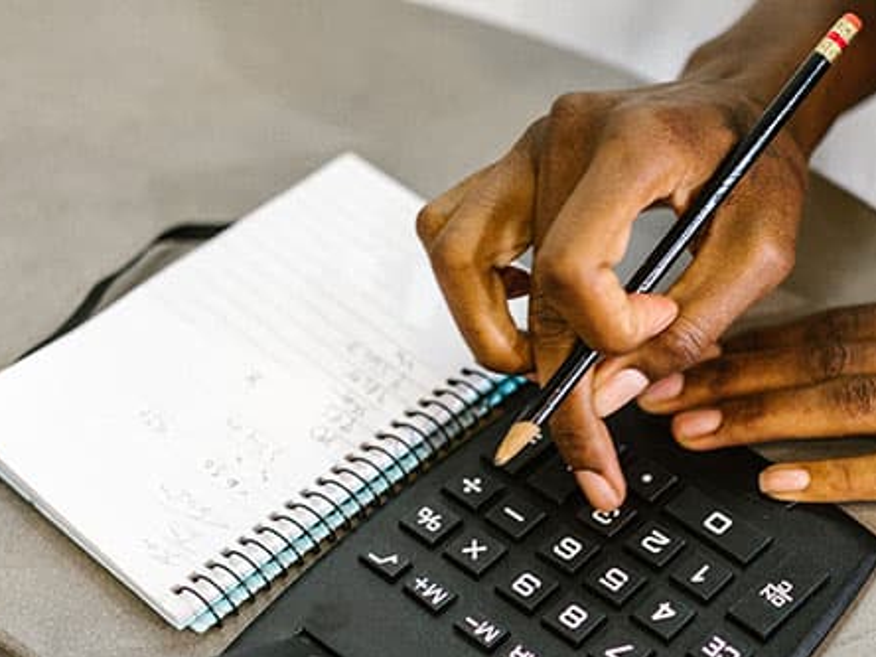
1. i need the depth for the spiral notebook
Give it in m. A rough figure will do.
approx. 0.66 meters
2. For the log: distance between the spiral notebook at (x=239, y=399) and the calculator at (x=543, y=654)? Give it in m. A rough figure will do.
approx. 0.15 meters
3. Can you tell me which is farther away, the spot at (x=36, y=72) or the calculator at (x=543, y=654)?
the spot at (x=36, y=72)
4. Please estimate how far the spot at (x=180, y=602) lies from the spot at (x=36, y=72). Give it in m. A rough figure will do.
approx. 0.28 meters
